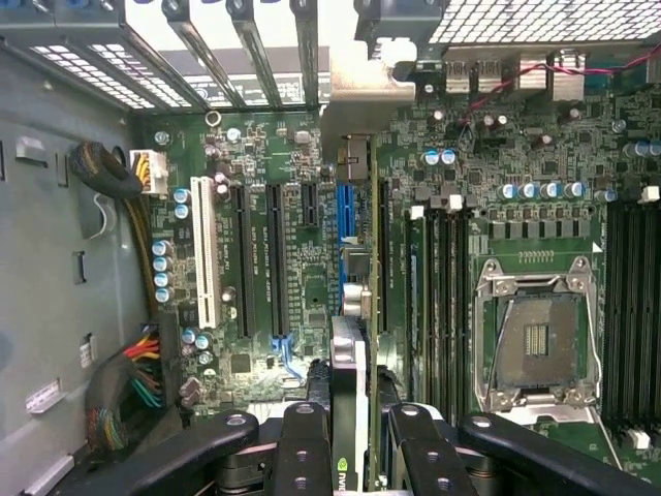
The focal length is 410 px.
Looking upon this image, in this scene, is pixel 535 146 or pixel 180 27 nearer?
pixel 180 27

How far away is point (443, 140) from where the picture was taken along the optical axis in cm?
23.9

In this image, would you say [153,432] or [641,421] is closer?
[153,432]

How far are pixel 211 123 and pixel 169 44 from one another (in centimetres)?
8.9

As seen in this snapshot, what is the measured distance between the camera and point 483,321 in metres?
0.248

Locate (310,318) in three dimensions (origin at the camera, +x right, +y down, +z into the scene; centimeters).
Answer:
(-1.2, 4.0, 24.6)

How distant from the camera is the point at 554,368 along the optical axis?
0.251 meters

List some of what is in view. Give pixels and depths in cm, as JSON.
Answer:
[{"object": "gpu", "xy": [351, 350], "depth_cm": 13.2}, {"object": "bare CPU socket", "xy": [538, 340], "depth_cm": 25.1}]

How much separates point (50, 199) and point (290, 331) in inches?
5.52

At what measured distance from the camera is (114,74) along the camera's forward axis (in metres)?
0.169

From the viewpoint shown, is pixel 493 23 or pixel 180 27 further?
pixel 493 23

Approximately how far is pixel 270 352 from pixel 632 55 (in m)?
0.261

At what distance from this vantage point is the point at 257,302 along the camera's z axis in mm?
244

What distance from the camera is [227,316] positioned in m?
0.244

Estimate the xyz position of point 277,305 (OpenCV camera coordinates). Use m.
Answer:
(-0.031, 0.031, 0.242)

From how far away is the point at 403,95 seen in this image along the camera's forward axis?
0.113m

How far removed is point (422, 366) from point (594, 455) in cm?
13.0

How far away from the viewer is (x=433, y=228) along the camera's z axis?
23.8cm
